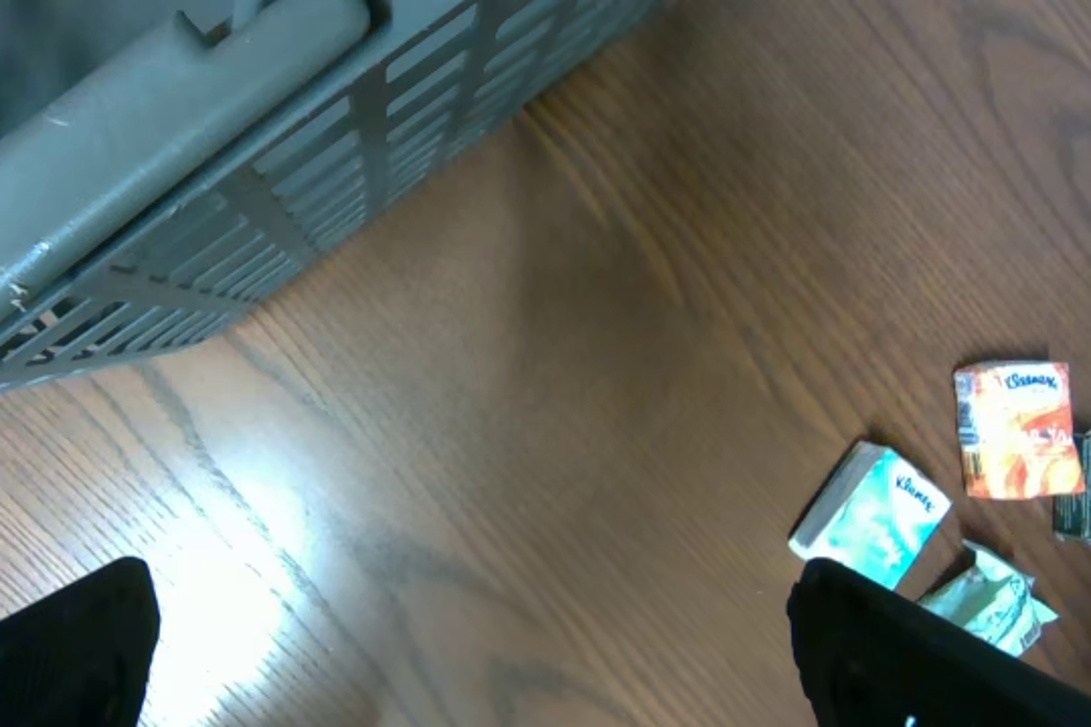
- What's the real length of the snack bag at pixel <1015, 393>, longest dimension?
- 7.3cm.
